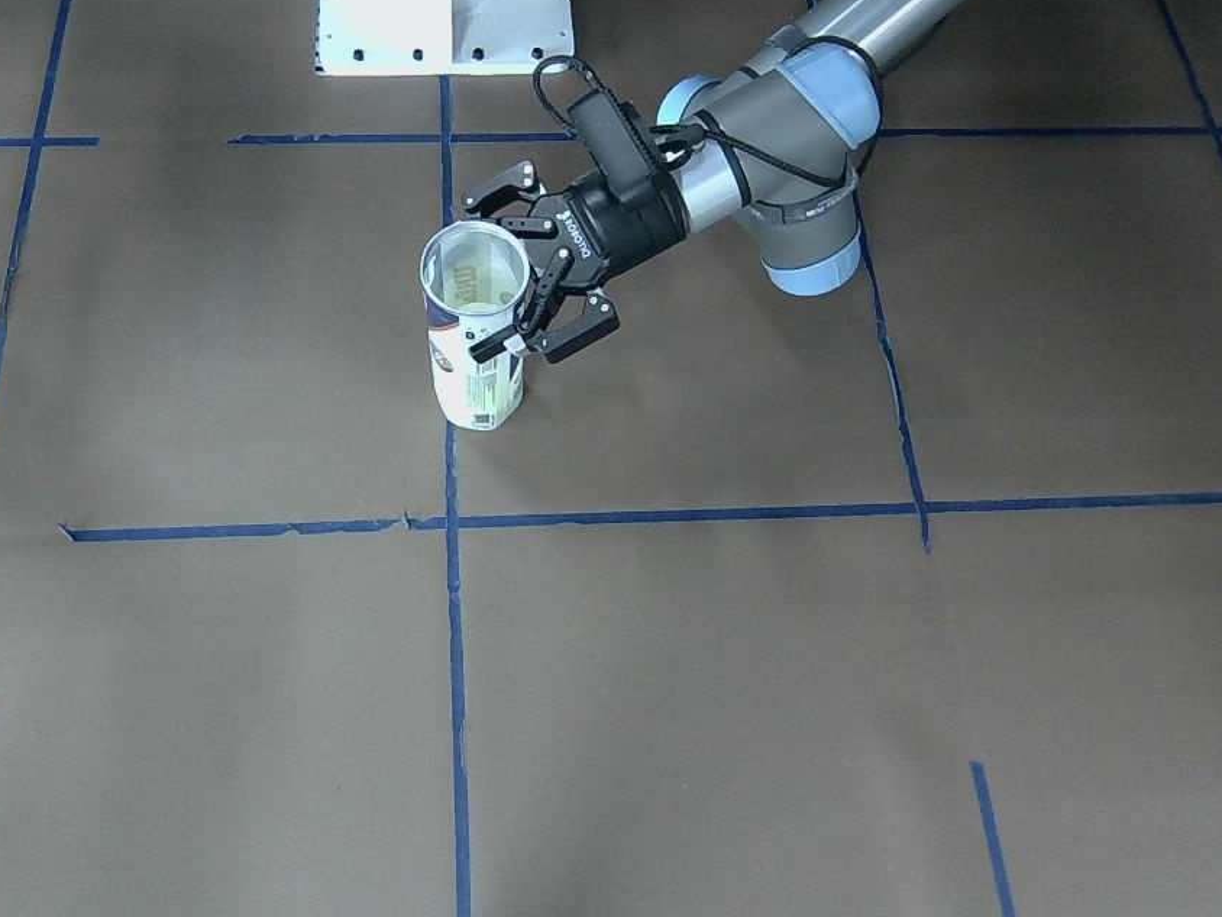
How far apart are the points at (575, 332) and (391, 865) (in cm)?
40.8
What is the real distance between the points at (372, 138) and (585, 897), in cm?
70.5
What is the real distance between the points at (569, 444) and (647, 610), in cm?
15.7
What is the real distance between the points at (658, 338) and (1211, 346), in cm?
51.9
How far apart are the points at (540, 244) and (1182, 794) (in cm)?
65.0
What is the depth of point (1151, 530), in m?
0.858
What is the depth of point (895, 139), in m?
1.020
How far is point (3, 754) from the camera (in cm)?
75.0
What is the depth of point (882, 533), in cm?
84.6
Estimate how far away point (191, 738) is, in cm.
75.8
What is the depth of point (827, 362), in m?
0.913
